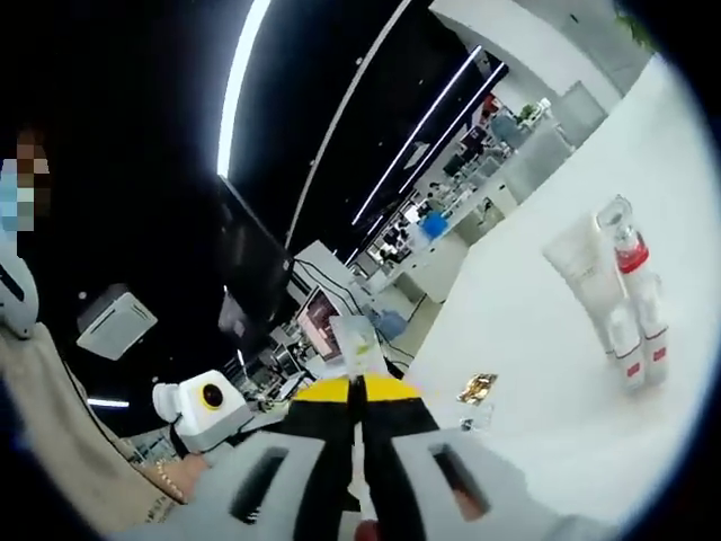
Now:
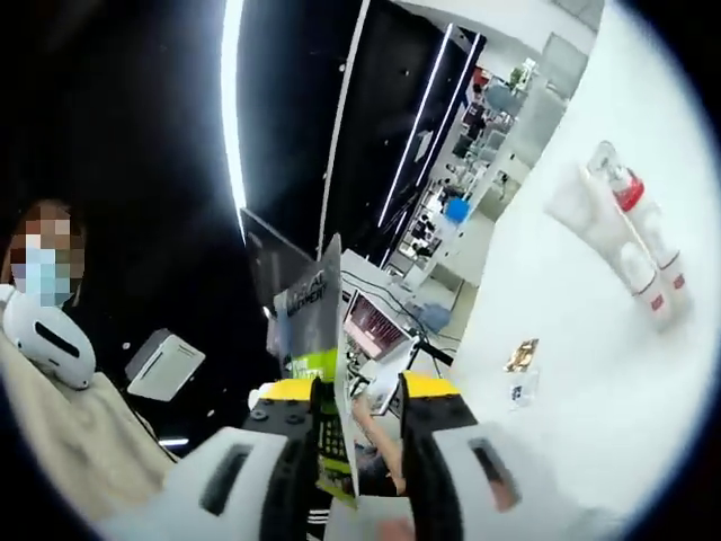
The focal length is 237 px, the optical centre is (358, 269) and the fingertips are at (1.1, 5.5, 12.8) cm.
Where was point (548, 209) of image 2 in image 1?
[544, 250]
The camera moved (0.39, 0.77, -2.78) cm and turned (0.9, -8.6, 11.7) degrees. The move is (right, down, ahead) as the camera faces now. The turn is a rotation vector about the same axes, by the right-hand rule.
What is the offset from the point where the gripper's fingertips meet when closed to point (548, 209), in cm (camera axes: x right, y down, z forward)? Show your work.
In image 1: (544, 250)
Lens distortion: too large to triangulate
Depth by eye ≈ 15.7 cm
Right of the camera ≈ 17.0 cm
Down from the camera ≈ -5.5 cm
From the fingertips = (right, down, depth) − fingertips = (17.0, -5.5, 15.7) − (1.1, 5.5, 12.8) = (15.9, -11.0, 2.9) cm
Between the fingers? no
